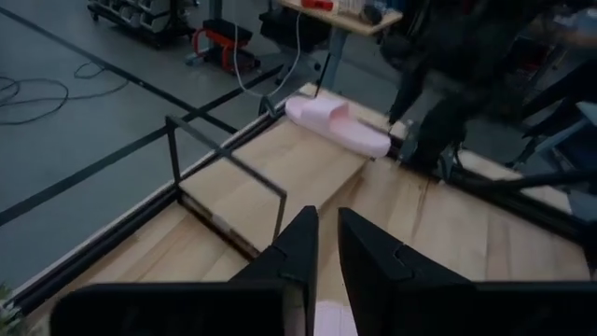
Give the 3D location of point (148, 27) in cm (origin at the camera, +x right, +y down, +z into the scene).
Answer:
(-136.9, -129.3, 270.1)

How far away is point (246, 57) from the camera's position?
280.0cm

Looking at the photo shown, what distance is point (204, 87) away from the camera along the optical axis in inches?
97.57

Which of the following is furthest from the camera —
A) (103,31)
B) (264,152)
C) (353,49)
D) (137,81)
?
(353,49)

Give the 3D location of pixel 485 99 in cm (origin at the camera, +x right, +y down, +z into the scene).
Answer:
(21.9, -8.5, 35.5)

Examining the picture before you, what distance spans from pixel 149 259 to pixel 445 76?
0.475 m

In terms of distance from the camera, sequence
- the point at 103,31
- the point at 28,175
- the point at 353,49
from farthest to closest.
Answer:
the point at 353,49 > the point at 103,31 > the point at 28,175

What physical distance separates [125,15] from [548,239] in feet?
11.179

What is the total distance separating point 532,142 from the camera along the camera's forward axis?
197.2cm

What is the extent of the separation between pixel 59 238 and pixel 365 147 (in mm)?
1392

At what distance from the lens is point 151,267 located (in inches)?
16.82

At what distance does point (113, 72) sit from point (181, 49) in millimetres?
749

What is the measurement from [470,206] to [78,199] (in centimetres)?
165.9

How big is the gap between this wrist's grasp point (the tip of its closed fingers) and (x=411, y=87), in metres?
0.340

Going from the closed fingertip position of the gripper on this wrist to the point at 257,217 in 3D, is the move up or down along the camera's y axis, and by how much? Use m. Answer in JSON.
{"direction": "down", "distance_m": 0.053}

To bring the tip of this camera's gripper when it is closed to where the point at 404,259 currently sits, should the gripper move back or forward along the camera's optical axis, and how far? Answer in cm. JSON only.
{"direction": "back", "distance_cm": 4.4}

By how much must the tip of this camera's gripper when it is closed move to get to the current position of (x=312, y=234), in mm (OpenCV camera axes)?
(-7, -2, -28)

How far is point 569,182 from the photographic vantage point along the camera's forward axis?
583 mm

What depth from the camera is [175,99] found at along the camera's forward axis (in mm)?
2263

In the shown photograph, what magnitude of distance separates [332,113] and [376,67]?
3044 millimetres

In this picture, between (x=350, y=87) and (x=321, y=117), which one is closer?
(x=321, y=117)

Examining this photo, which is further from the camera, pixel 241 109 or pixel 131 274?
pixel 241 109

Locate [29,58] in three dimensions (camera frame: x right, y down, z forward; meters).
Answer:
(-2.056, -0.852, 2.267)

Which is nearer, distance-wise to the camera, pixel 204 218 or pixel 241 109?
pixel 204 218

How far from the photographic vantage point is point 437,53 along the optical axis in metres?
0.368

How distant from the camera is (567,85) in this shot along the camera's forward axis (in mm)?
1756

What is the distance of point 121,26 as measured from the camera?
9.759 ft
